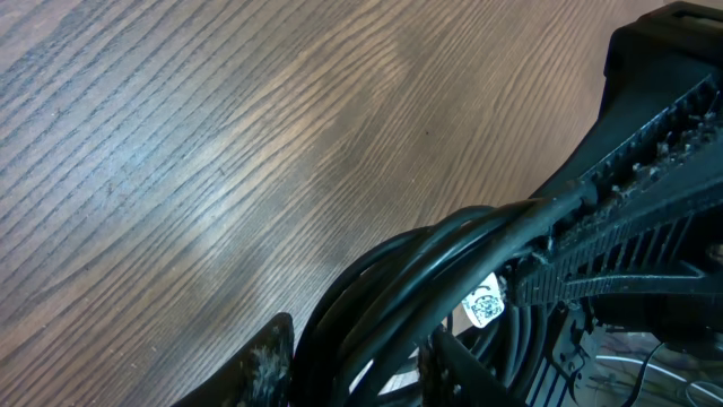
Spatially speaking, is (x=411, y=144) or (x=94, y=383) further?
(x=411, y=144)

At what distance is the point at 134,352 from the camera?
0.217 m

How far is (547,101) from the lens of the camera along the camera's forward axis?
43.8cm

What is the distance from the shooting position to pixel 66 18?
21.3 cm

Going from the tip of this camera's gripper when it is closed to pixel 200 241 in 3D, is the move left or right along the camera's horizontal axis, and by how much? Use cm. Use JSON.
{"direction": "left", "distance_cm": 10.5}

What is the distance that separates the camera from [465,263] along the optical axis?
86mm

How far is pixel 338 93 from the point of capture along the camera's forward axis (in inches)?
11.76

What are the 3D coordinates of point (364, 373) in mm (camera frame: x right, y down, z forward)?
(0, 39, 83)

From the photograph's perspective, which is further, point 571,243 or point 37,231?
point 37,231

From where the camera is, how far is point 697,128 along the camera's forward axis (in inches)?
3.81

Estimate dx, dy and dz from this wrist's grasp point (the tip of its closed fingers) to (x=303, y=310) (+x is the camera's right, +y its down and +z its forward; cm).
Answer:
(-4.3, 4.5, 17.6)

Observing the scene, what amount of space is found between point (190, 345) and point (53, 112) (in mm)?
159

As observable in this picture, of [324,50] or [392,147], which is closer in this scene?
[324,50]

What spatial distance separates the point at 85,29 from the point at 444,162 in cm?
28.5

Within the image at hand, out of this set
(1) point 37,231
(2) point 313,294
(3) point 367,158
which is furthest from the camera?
(3) point 367,158

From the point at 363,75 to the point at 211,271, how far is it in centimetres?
19.7

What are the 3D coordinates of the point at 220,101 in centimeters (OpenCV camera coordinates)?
(-9.8, -7.1, 25.3)

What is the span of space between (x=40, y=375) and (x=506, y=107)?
437 mm

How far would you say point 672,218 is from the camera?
0.318 feet

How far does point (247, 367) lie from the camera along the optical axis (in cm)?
6.4

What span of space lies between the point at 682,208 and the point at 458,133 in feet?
0.905

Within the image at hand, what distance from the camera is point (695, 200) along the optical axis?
0.093 m

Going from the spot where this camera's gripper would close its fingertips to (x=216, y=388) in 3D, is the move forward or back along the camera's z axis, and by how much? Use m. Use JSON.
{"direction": "back", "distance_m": 0.037}

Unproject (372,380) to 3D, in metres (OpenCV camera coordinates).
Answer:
(0.002, 0.040, 0.083)

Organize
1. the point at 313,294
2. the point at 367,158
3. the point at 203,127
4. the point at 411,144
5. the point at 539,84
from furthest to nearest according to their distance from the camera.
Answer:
the point at 539,84
the point at 411,144
the point at 367,158
the point at 313,294
the point at 203,127

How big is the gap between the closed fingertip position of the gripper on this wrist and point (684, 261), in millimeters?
102

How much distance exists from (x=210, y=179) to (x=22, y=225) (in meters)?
0.100
